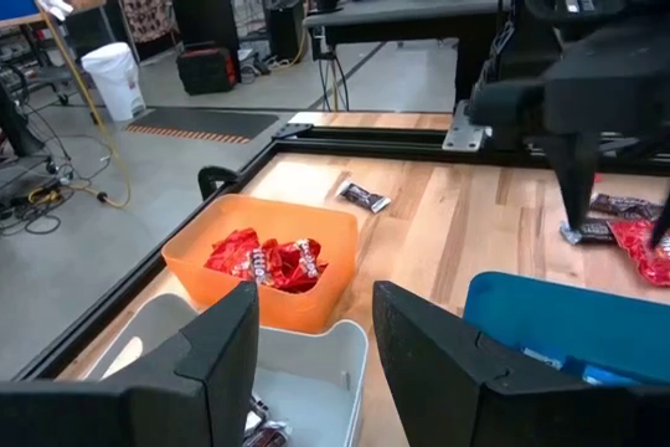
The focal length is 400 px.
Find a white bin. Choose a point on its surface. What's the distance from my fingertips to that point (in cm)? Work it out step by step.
Where the fingertips would meet: pixel (317, 297), depth ≈ 11.0 cm
White bin: pixel (109, 63), depth ≈ 360.6 cm
Ahead = object depth - fingertip depth = 360.6 - 11.0 = 349.6 cm
Right of the fingertips ≈ -154.8 cm
Down from the fingertips ≈ -149.3 cm
Distance = √(ahead² + right² + down²) = √(349.6² + (-154.8)² + (-149.3)²) = 410.5 cm
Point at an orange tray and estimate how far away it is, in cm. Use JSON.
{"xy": [283, 221], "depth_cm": 47.4}
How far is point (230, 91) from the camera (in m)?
4.206
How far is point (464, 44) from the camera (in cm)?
83.6
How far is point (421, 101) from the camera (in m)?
3.081
